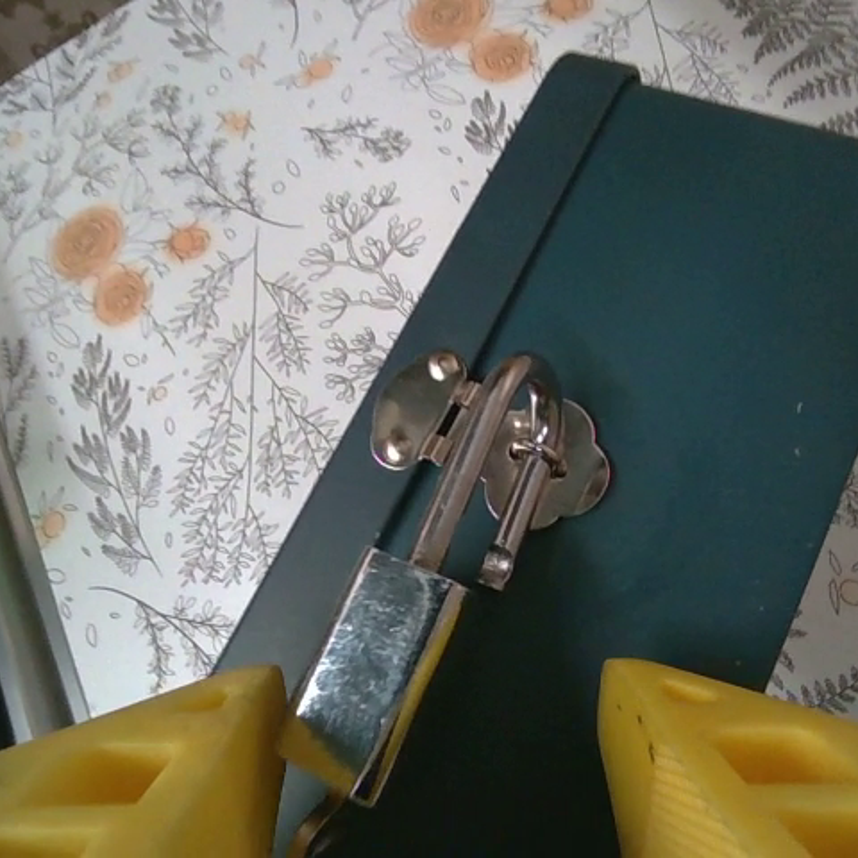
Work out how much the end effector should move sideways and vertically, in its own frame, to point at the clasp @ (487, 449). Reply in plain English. Shift 0.7 centimeters right and 2.7 centimeters up.
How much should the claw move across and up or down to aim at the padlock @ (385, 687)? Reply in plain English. Approximately 0.7 centimeters left and 0.9 centimeters up.
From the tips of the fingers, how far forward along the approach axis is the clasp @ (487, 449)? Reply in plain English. Estimated 2.0 centimeters.
